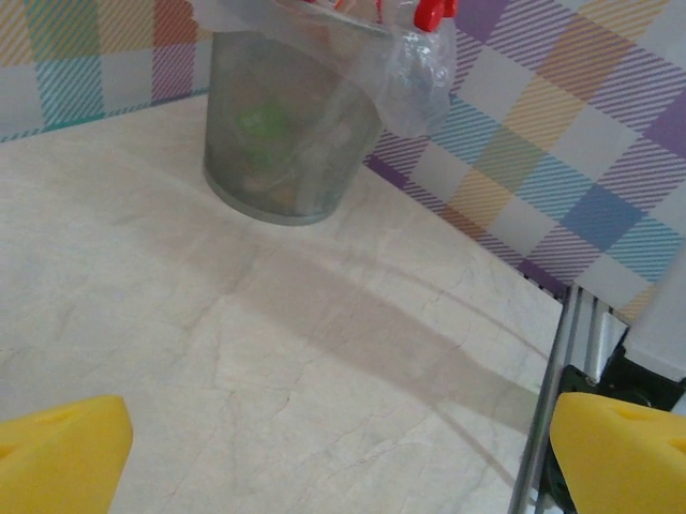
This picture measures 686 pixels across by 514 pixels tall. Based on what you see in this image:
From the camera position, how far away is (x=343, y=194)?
626mm

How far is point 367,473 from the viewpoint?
388mm

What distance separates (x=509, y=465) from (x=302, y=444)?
0.756 feet

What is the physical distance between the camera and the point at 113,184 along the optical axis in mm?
524

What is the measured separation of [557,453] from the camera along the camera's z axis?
0.092 m

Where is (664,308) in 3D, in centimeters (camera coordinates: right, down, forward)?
(29.5, 4.6, 37.6)

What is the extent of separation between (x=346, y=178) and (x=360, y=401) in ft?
0.962

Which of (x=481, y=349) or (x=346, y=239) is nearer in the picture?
(x=481, y=349)

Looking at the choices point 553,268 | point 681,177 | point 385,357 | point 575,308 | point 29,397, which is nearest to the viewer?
point 29,397

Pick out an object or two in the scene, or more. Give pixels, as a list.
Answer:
- crinkly clear bag (413, 75)

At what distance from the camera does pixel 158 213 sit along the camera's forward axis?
51.6 cm

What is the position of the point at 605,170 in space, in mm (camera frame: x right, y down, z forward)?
(412, -135, 641)

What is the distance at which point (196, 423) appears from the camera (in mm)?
367

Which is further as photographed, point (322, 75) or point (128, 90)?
point (128, 90)

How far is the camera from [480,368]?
52.6cm

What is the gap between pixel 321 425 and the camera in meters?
0.405

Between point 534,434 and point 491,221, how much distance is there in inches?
15.71

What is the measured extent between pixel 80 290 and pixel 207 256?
136 millimetres
